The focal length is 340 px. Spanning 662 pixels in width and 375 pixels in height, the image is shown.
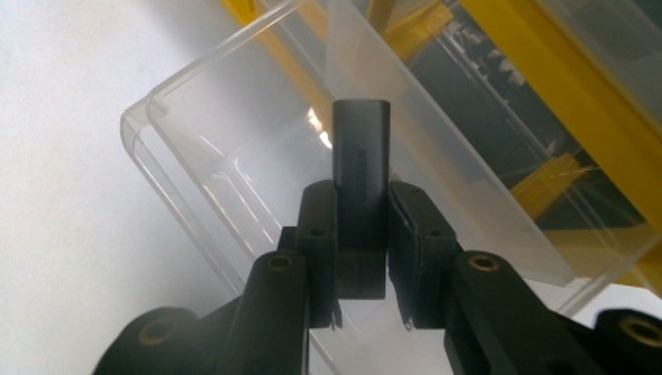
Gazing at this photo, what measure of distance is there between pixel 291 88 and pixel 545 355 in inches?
11.24

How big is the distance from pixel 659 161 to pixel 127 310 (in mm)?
320

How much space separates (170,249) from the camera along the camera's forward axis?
27.5 cm

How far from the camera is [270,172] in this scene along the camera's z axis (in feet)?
0.95

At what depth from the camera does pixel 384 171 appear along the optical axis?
0.317 ft

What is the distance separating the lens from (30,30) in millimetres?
295

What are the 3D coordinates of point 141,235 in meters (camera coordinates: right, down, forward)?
(-0.154, 0.039, 0.275)

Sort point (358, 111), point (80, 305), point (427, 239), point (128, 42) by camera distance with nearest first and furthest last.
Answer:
point (427, 239), point (358, 111), point (80, 305), point (128, 42)

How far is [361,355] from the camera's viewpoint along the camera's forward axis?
271 millimetres

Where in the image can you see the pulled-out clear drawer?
[234,157]

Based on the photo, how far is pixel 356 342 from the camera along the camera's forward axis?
0.27 meters

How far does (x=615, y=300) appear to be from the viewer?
28.7 centimetres

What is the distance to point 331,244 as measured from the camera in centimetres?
7.3

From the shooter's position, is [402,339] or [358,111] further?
[402,339]

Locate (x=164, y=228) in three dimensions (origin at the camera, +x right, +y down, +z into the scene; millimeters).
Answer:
(-136, 34, 277)

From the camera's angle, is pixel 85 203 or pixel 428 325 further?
pixel 85 203

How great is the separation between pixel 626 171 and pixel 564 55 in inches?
1.33

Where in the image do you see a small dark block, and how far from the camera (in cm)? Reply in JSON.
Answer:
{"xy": [359, 167], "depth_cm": 9.7}

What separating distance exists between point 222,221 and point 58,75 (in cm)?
19.2
